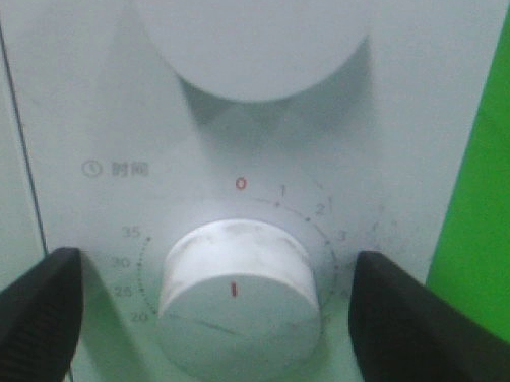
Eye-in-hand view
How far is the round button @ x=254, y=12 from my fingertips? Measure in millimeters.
69 mm
